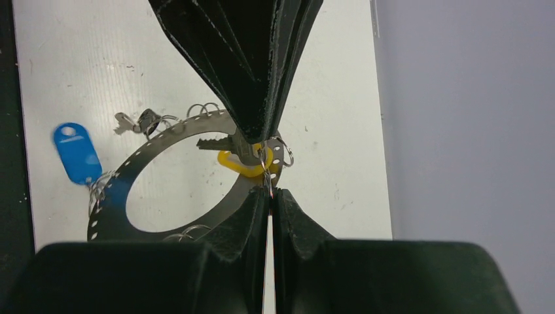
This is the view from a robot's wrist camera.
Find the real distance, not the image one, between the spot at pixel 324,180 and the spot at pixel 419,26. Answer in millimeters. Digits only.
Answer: 460
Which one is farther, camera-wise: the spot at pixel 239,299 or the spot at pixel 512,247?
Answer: spot at pixel 512,247
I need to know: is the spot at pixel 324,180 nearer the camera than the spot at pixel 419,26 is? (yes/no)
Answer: yes
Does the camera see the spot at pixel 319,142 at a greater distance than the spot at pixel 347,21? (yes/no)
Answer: no
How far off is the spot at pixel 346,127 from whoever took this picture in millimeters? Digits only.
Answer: 644
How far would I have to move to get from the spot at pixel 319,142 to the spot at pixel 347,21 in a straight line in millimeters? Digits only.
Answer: 319
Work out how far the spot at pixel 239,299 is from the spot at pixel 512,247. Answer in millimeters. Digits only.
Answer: 727
